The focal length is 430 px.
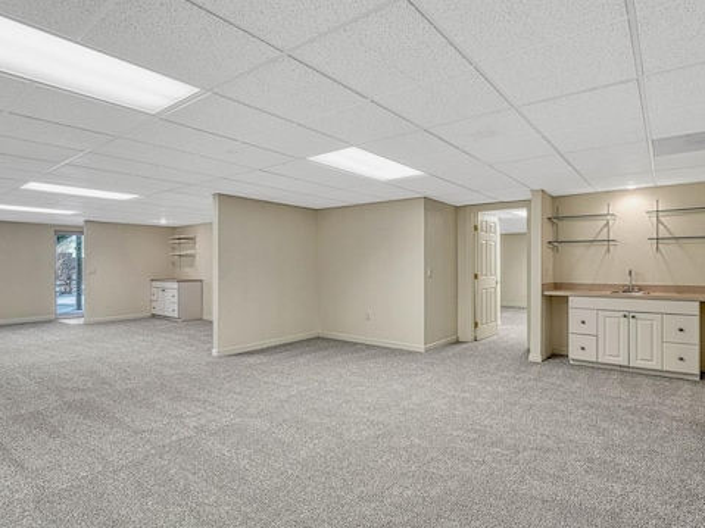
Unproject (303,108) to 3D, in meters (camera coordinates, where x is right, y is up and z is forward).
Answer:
(-0.30, 0.96, 2.64)

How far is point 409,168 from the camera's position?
4.29 metres

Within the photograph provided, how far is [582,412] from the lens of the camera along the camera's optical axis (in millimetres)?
3486

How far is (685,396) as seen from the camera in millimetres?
3887

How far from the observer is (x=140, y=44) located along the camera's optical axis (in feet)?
6.27

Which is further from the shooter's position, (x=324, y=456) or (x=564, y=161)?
(x=564, y=161)

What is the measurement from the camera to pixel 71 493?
93.8 inches

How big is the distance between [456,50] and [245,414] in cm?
309

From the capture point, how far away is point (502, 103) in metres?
2.55

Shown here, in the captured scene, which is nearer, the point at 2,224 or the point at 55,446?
the point at 55,446

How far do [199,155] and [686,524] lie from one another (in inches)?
161

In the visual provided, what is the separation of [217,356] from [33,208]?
4337 millimetres

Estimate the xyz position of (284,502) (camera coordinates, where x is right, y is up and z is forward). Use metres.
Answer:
(-0.35, -1.25, 2.25)

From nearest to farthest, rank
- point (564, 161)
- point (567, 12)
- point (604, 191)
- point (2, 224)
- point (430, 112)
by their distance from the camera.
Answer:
point (567, 12), point (430, 112), point (564, 161), point (604, 191), point (2, 224)

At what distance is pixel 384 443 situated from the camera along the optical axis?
296 cm

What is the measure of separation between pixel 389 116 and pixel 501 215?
6.12m

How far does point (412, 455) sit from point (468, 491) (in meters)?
0.52

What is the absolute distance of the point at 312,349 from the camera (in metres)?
6.25

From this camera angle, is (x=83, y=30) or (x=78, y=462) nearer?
(x=83, y=30)

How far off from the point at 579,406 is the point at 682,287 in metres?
2.61

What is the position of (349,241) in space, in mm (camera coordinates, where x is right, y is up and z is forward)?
(-40, 357, 6917)

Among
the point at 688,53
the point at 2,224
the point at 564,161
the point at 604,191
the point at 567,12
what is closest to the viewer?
the point at 567,12

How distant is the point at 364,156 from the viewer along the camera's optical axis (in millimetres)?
4000
